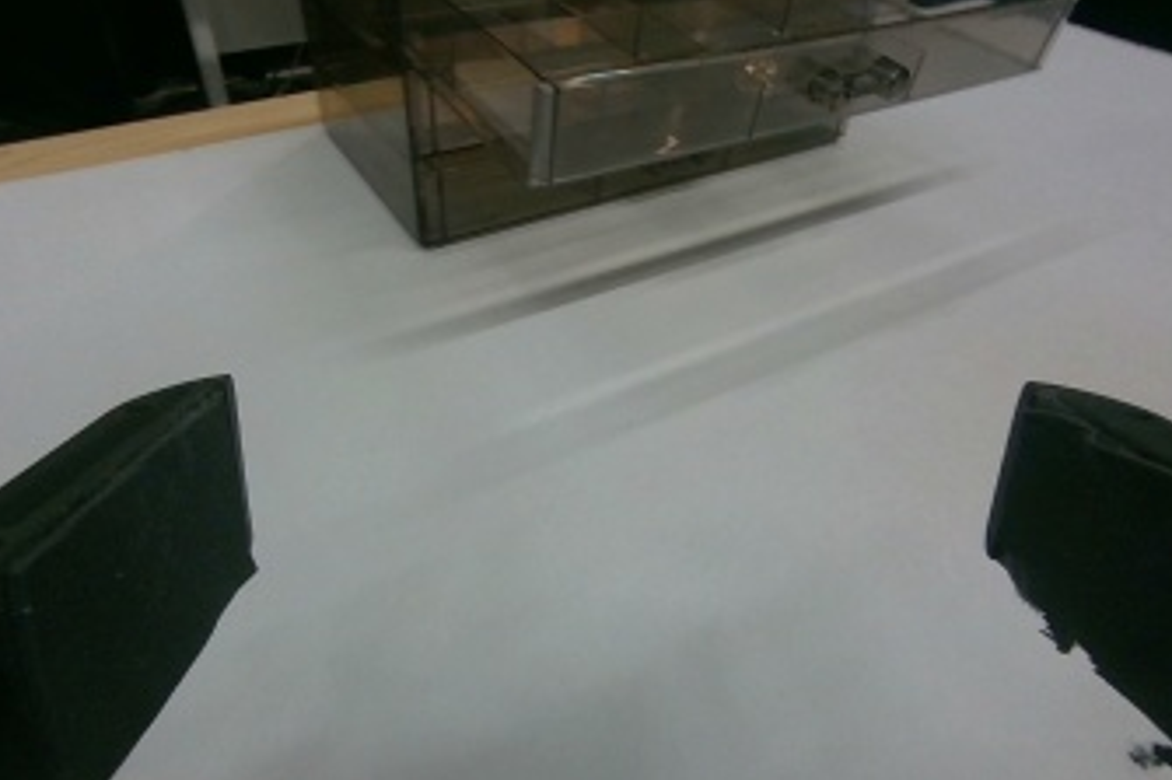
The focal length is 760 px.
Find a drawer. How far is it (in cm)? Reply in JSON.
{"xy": [760, 54], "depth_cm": 21.7}
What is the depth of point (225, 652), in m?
0.178
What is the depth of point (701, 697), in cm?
17.2
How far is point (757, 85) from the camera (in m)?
0.225
